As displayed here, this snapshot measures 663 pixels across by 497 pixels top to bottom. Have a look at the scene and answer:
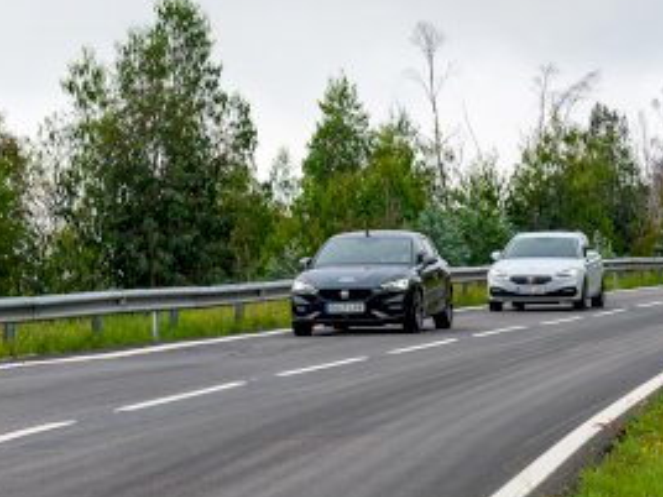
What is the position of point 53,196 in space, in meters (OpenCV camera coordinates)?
(-14.64, -2.72, 79.70)

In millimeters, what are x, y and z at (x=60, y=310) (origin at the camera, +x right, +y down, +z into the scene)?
(-3703, 845, 20649)

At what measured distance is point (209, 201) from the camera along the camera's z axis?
66897 millimetres

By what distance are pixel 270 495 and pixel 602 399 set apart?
17.3 feet

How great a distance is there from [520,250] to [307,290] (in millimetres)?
9437

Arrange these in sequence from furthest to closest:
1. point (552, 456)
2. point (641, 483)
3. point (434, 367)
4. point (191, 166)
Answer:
point (191, 166) > point (434, 367) > point (552, 456) > point (641, 483)

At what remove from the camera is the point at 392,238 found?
23829 millimetres

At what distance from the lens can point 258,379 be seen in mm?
14683

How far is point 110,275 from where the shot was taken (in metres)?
66.7

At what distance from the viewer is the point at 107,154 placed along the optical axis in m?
66.7

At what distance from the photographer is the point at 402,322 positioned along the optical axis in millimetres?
22256

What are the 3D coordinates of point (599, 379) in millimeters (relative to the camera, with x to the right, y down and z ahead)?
(2538, 1245, 14452)

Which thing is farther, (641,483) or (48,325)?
(48,325)

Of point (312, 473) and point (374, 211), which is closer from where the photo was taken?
point (312, 473)

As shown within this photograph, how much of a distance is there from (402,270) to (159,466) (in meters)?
13.5

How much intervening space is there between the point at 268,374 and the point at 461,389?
239cm

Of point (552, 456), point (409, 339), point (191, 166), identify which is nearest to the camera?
point (552, 456)

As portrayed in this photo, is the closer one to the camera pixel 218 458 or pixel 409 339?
pixel 218 458

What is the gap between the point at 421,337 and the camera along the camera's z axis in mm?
21114

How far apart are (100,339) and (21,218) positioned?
5581cm

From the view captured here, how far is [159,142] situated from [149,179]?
1900mm

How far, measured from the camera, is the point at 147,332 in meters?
23.8

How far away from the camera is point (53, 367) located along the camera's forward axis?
16.7 metres
